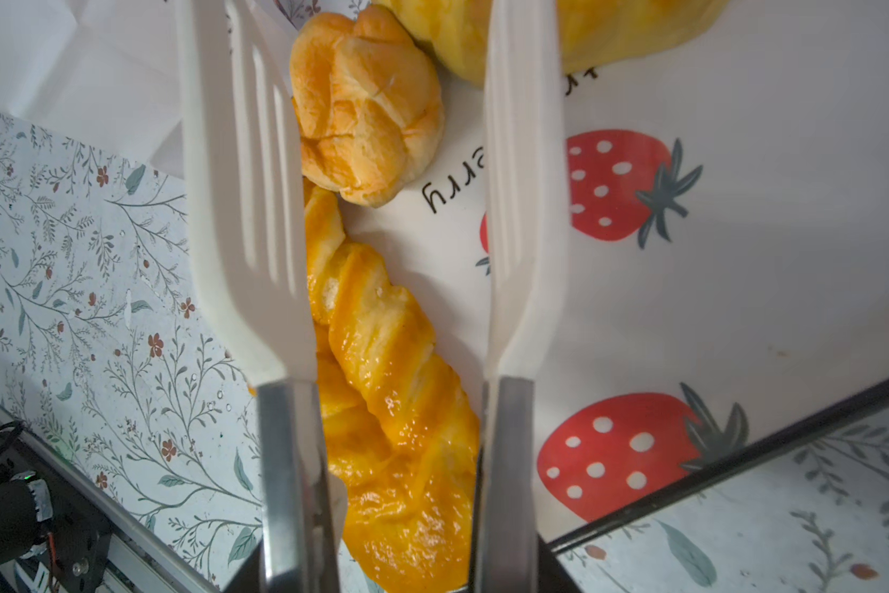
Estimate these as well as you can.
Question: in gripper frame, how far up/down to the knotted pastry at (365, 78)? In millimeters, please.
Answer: 103 millimeters up

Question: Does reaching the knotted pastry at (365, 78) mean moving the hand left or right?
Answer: left

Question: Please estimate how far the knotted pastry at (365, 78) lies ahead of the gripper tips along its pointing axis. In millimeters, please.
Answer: 125 millimeters

